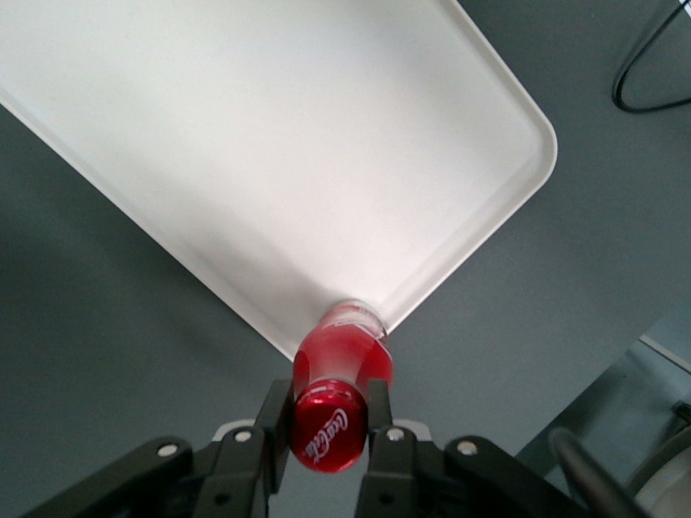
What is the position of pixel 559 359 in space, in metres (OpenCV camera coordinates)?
(0.179, 0.086, 0.353)

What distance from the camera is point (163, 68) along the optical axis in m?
0.272

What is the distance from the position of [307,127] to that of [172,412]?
0.237m

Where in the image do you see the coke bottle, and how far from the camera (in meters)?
(333,401), 0.132 meters

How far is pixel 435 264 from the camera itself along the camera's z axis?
0.322 meters

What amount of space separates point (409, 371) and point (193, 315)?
173 mm

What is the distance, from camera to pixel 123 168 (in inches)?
11.02

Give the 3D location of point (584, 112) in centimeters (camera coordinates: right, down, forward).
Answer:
(18.0, -11.3, 31.6)

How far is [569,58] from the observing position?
0.307m

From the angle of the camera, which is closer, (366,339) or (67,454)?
(366,339)

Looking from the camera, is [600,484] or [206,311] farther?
[206,311]

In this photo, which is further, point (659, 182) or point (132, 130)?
point (659, 182)

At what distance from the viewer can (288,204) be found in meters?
0.299

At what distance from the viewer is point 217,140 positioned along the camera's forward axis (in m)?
0.285

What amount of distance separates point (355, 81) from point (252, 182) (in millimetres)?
102

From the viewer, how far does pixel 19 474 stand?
1.014 ft

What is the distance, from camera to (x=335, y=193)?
0.302 metres

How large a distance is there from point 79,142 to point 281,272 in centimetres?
15.9
